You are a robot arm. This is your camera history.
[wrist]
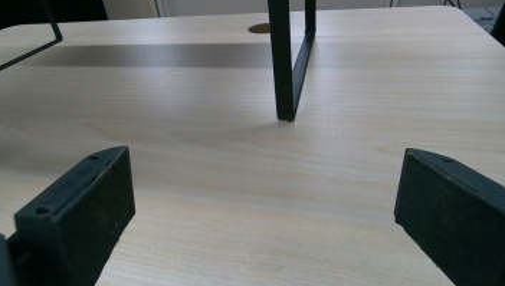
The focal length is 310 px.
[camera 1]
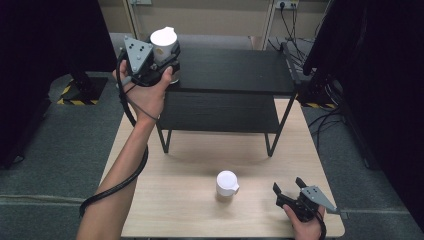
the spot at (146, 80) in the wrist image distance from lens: 391 mm
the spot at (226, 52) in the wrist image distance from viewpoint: 451 mm
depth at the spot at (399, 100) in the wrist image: 304 mm
